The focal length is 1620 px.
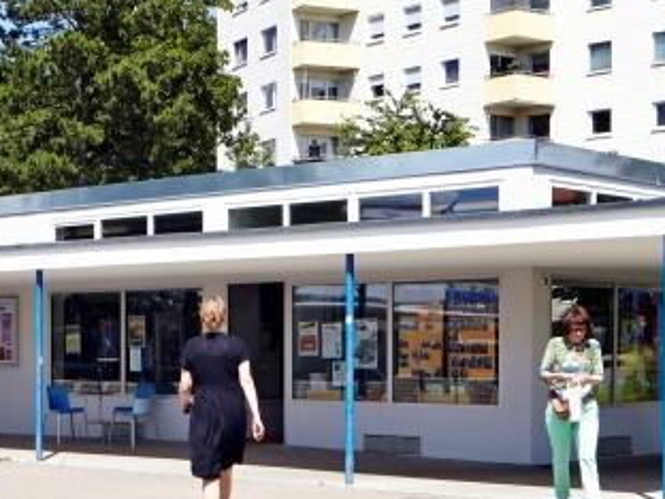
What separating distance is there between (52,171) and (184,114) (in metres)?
3.45

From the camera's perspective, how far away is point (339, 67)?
58254 millimetres

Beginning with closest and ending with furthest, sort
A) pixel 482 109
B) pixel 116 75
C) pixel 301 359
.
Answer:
pixel 301 359 < pixel 116 75 < pixel 482 109

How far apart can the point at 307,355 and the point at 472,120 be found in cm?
3517

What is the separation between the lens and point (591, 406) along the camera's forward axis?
12.3 m

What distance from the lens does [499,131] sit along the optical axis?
175ft

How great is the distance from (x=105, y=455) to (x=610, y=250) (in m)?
7.21

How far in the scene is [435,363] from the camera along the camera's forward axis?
1735 cm

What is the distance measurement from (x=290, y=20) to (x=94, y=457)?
41978 mm

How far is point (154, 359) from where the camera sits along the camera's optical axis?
2061cm

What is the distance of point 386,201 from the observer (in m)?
17.7

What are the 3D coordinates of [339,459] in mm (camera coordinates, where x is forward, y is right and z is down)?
(17559, 84, 2261)

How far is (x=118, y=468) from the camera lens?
56.5 feet

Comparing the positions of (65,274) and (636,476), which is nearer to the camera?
(636,476)

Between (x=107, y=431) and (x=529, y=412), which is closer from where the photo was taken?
(x=529, y=412)

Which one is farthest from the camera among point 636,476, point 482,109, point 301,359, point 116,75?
point 482,109

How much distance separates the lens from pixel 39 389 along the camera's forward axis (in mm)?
18025

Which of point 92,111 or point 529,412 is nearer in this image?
point 529,412

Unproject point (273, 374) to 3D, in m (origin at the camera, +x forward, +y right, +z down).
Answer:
(19.63, -0.70, 1.50)

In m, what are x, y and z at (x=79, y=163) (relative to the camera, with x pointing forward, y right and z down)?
(39.78, -6.11, -2.10)

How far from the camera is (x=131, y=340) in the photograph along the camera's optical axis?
20.8 m

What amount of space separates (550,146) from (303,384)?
4.51m

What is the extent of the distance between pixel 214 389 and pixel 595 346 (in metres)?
3.37
